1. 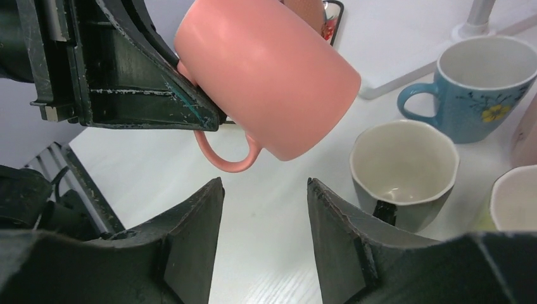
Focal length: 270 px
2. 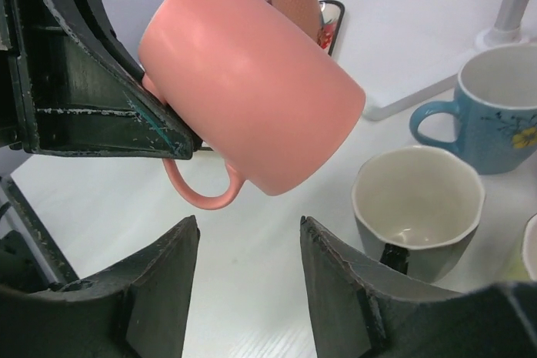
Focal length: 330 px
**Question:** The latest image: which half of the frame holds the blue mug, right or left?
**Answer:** right

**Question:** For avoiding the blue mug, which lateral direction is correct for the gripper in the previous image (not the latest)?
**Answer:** left

